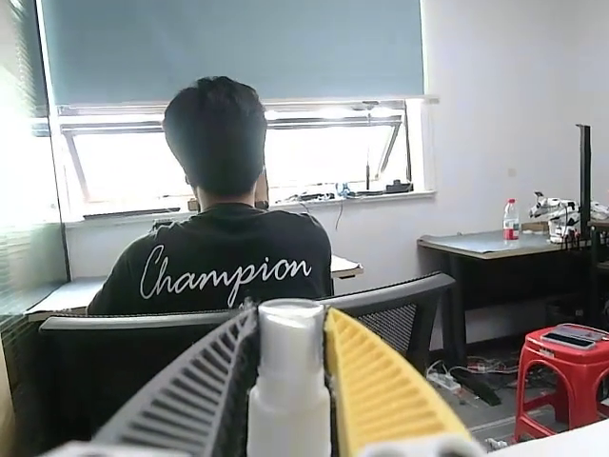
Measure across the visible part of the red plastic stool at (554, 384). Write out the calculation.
True size ≈ 25.2 cm
Opposite edges: (518, 384), (598, 384)
Size in the image = 598 - 518 = 80 px
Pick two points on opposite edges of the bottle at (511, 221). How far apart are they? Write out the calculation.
True size ≈ 17.2 cm
Opposite edges: (511, 198), (511, 240)
Size in the image = 240 - 198 = 42 px
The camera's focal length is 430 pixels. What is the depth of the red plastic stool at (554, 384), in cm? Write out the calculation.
Depth = focal length * true size / size in the image = 430 * 25.2 / 80 = 135.4 cm
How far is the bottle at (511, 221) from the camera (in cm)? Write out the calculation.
Depth = focal length * true size / size in the image = 430 * 17.2 / 42 = 176.1 cm
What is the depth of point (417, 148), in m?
2.061
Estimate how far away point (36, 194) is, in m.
1.518
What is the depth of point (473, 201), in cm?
210.5
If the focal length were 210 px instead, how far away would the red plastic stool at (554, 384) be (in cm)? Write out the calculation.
Depth = focal length * true size / size in the image = 210 * 25.2 / 80 = 66.2 cm
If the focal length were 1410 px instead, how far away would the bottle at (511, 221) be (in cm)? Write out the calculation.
Depth = focal length * true size / size in the image = 1410 * 17.2 / 42 = 577.4 cm
